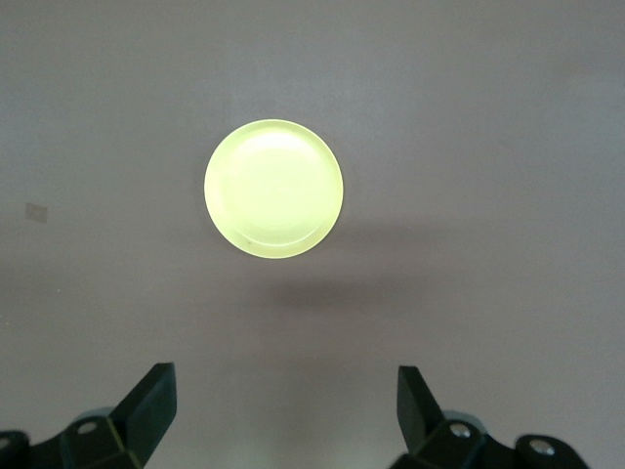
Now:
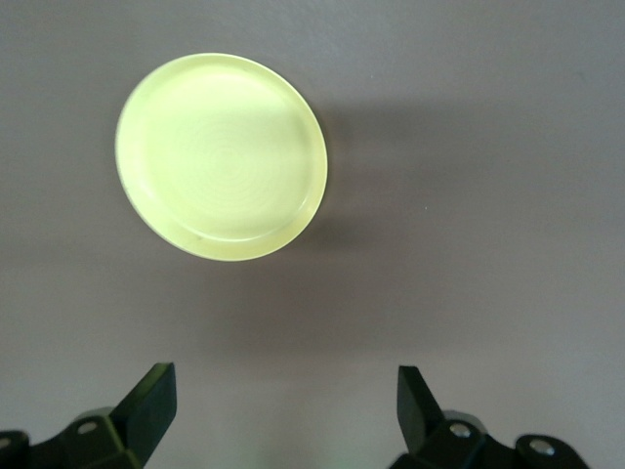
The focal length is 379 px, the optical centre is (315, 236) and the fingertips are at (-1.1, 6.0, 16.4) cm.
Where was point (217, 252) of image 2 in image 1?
[260, 252]
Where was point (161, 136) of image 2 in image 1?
[235, 169]
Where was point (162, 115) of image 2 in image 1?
[238, 155]
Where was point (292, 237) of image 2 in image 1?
[314, 244]
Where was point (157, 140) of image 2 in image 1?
[232, 171]
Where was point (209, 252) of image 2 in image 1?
[255, 251]
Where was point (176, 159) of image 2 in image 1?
[242, 185]
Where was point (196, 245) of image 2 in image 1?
[246, 247]
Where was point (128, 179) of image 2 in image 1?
[208, 196]
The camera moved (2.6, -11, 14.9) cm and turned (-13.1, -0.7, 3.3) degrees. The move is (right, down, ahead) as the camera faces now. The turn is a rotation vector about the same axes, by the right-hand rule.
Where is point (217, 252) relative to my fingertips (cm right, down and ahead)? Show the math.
Match in image 1: (260, 252)
Lens distortion: small
With the camera's turn undone = (260, 252) rotated by (13.1, 0.7, -3.3) degrees = (262, 168)
Shift in y = 168 - 252 = -84 px
Pixels from centre = 168 - 236 = -68 px
Depth = (focal length × move down - pixels from centre × move ahead) / shift = (379 × (-11) - (-68) × 14.9) / (-84) = (-4169 - (-1013.2)) / (-84) = -3155.8 / (-84) = 37.6 cm
Right of the camera = (x - centre x) × depth / focal length = (217 - 315) × 37.6 / 379 = -9.7 cm
Down from the camera = (y - centre y) × depth / focal length = (252 - 236) × 37.6 / 379 = 1.6 cm
From the fingertips = (right, down, depth) - fingertips = (-9.7, 1.6, 37.6) - (-1.1, 6.0, 16.4) = (-8.6, -4.4, 21.2) cm
Between the fingers? no
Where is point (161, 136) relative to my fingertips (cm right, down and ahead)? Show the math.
Match in image 1: (235, 169)
Lens distortion: small
With the camera's turn undone = (235, 169) rotated by (13.1, 0.7, -3.3) degrees = (228, 80)
Shift in x = 228 - 161 = 67 px
Pixels from centre = 228 - 315 = -87 px
Depth = (focal length × move right - pixels from centre × move ahead) / shift = (379 × 2.6 - (-87) × 14.9) / 67 = (985.4 - (-1296.3)) / 67 = 2281.7 / 67 = 34.1 cm
Right of the camera = (x - centre x) × depth / focal length = (161 - 315) × 34.1 / 379 = -13.9 cm
Down from the camera = (y - centre y) × depth / focal length = (136 - 236) × 34.1 / 379 = -9.0 cm
From the fingertips = (right, down, depth) - fingertips = (-13.9, -9.0, 34.1) - (-1.1, 6.0, 16.4) = (-12.8, -15.0, 17.7) cm
Between the fingers? no
